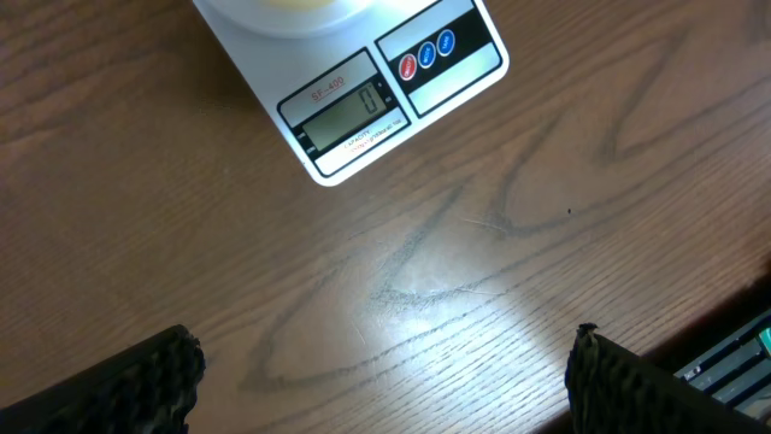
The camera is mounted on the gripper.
pointing at the scale at (359, 68): required horizontal and vertical move
Give it in inches. No need to be exact. Answer: Jog 1 inch to the left and 2 inches up.
How far ahead, along the approach direction, is the scale at (359, 68) from the gripper fingers in inches? No need to be exact. Answer: Looks like 7 inches.
